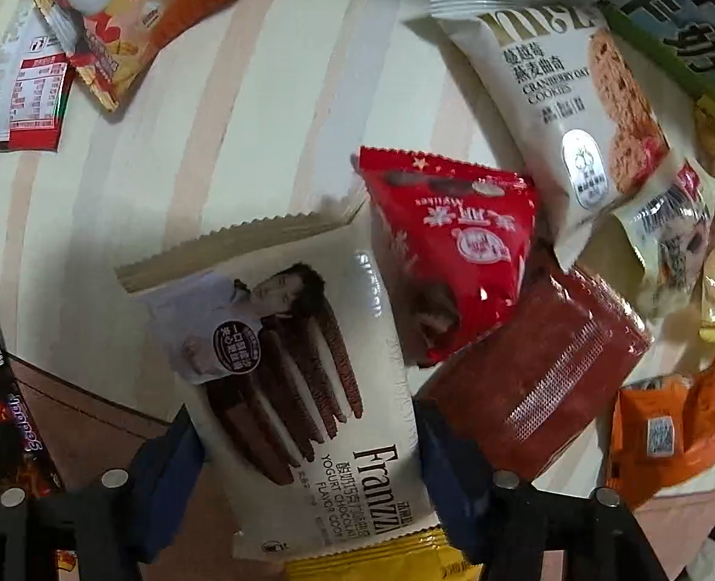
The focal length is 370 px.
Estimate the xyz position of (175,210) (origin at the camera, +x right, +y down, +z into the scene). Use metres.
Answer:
(-0.059, -0.027, 0.111)

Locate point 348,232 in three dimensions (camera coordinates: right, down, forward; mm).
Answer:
(-2, -13, 86)

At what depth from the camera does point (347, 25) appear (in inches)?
4.11

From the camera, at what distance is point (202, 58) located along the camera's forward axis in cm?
10.2

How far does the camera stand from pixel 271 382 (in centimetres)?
8.9

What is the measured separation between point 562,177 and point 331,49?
8.3 centimetres

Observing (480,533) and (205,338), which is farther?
(205,338)

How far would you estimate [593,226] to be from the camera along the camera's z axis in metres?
0.103

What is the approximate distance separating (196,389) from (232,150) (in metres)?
0.074

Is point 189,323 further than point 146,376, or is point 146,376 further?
point 146,376

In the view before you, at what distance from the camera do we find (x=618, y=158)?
9.4 centimetres

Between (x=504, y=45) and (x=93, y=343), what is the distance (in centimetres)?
17.1

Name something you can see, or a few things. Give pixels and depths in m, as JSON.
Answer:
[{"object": "white Franzzi chocolate stick packet", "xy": [306, 387], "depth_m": 0.090}, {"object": "table mat", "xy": [191, 150], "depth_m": 0.108}, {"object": "red triangular bag", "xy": [452, 254], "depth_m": 0.094}]

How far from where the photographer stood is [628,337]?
10.8cm

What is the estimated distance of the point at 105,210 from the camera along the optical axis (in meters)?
0.108

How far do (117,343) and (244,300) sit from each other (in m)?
0.068

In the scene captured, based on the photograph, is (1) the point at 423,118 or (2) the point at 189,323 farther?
(1) the point at 423,118

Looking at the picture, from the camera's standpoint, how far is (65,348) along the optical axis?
0.113m
